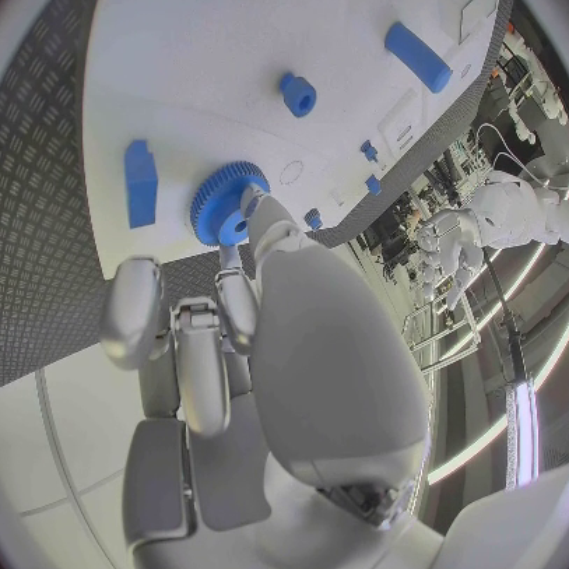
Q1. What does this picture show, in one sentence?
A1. A robotic hand grips a blue gear by a white board with other blue parts on it, with another robotic hand and equipment in the background.

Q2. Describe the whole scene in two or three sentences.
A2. A grey and white robotic hand holds a blue toothed wheel at the edge of a white board, which has several other blue parts on it. The board rests on a dark textured surface. In the background are another white robotic hand, assorted equipment and bright strip lights.

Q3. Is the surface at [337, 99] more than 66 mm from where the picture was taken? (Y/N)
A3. Y

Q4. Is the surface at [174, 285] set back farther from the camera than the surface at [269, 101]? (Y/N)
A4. Y

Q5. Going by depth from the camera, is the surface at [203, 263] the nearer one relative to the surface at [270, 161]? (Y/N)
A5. N

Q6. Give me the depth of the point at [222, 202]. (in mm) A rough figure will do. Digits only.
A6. 112

